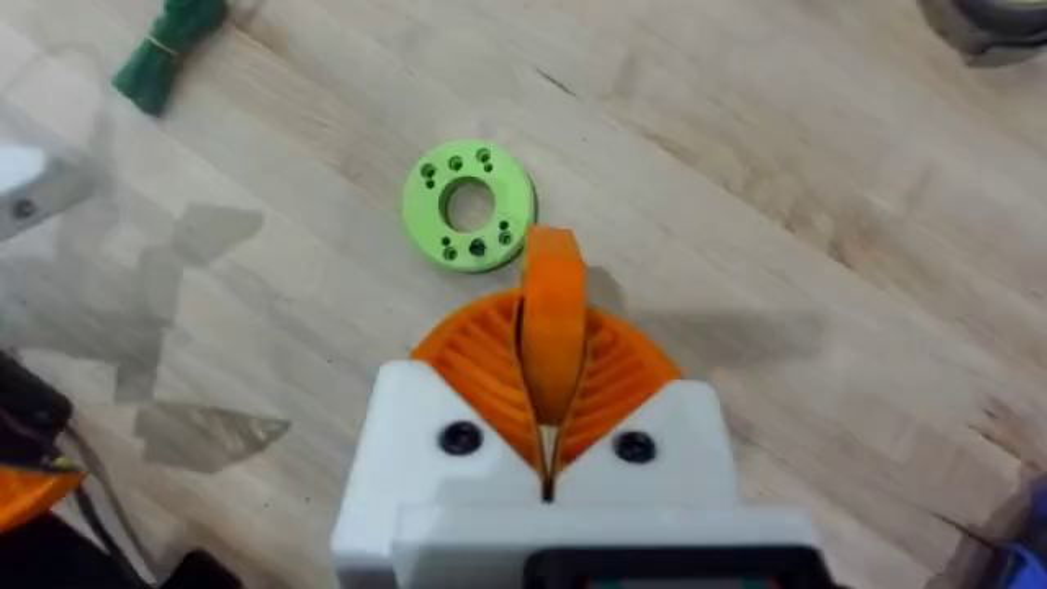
Would you mind estimating how wide the green disc at (467, 161) is?
8.7 centimetres
Along the viewing direction, how far away is the green disc at (467, 161)?
39.6 centimetres
